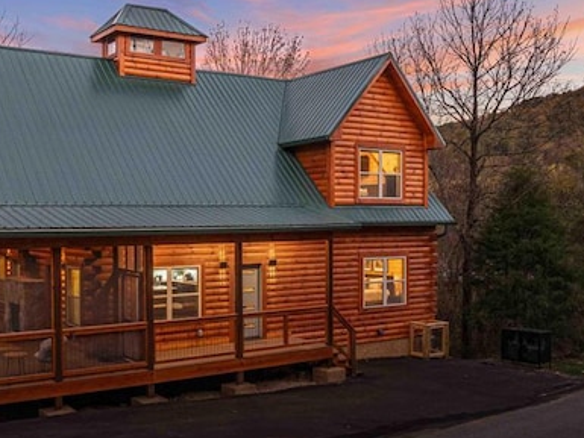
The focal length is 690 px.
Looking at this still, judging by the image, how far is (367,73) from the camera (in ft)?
67.1

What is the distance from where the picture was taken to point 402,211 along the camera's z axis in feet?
68.1

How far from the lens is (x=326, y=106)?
67.0 ft

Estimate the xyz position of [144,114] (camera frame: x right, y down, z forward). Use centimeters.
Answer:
(-401, -286, 1844)

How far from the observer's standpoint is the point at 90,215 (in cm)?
1412

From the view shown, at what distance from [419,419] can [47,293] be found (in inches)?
352

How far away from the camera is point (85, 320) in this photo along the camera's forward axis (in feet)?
53.0

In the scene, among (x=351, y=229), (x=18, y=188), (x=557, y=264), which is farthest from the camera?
(x=557, y=264)

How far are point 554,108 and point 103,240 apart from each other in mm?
21511

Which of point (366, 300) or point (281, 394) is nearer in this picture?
point (281, 394)

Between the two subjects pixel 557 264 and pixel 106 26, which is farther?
pixel 557 264

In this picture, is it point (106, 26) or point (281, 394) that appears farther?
point (106, 26)

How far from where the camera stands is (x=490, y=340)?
2939 centimetres

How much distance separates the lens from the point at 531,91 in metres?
26.4

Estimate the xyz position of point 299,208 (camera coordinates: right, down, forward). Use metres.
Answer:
(0.19, -0.29, 18.61)

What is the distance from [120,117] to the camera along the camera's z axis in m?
17.9

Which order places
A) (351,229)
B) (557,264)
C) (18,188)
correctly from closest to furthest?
1. (18,188)
2. (351,229)
3. (557,264)

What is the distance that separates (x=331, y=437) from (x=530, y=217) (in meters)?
14.0

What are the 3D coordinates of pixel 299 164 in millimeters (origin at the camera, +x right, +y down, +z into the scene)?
(203, -1609, 20367)

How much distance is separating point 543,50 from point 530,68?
2.48 ft

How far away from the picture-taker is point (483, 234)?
24743 millimetres

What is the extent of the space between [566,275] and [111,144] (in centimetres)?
1516

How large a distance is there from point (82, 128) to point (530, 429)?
39.3 feet
